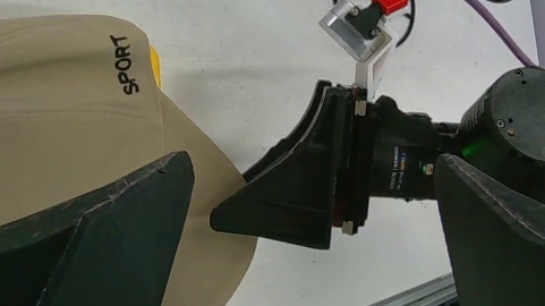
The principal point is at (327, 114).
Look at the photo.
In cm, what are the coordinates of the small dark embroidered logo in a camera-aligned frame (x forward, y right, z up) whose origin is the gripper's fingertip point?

(14.6, -13.1, 5.0)

